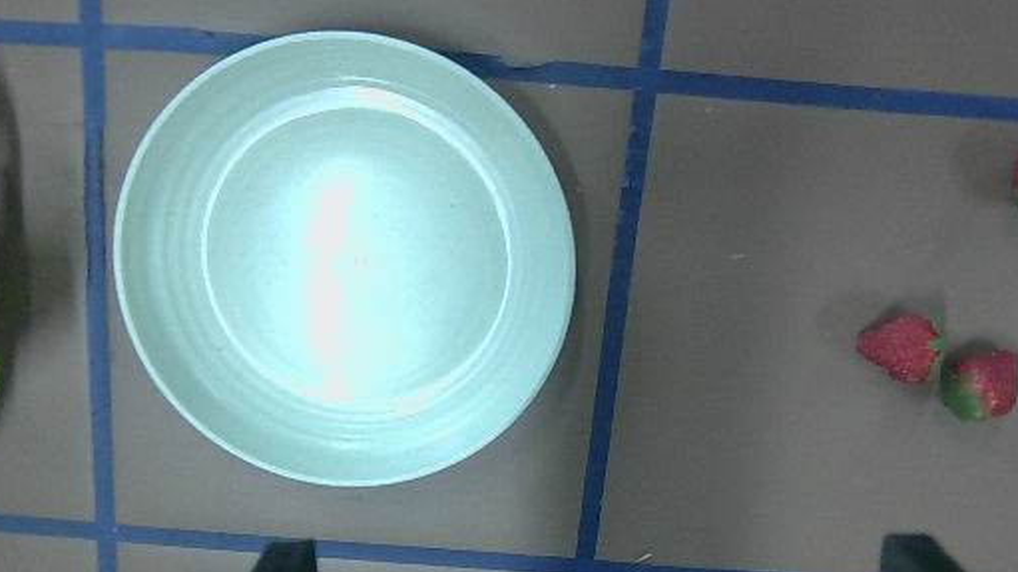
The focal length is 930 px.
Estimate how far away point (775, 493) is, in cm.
45.6
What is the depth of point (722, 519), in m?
0.460
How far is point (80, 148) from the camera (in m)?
0.407
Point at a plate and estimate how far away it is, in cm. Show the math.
Pixel: (347, 254)
Edges: (114, 259), (572, 259)
Size in the image = 572 - 114 = 458 px
Actual size ≈ 19.5 cm
Distance from the camera = focal length * actual size / size in the image = 930 * 19.5 / 458 = 39.6 cm
